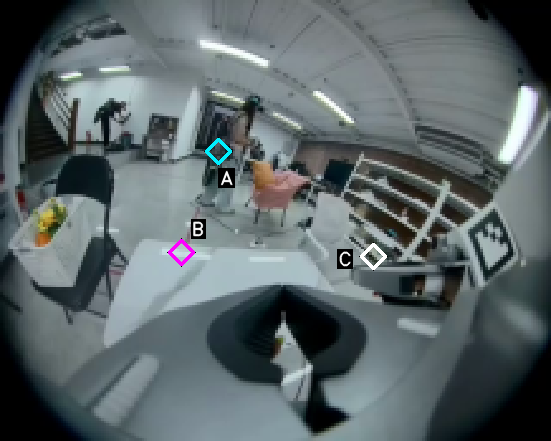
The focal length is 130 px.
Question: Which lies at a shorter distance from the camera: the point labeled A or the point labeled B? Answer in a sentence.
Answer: Of the point labeled B and the point labeled A, the one nearer the lens is the point labeled B.

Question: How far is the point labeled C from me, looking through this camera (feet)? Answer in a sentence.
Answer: Measured from the camera, the point labeled C is 7.1 feet away.

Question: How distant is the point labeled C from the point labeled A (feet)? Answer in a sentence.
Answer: The Euclidean distance from the point labeled A to the point labeled C measures 10.1 feet.

